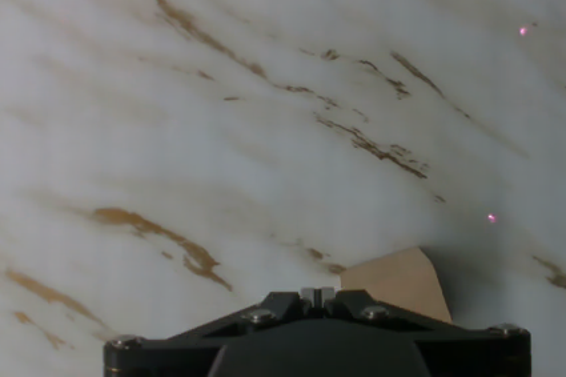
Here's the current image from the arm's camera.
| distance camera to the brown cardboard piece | 35.2 centimetres. |
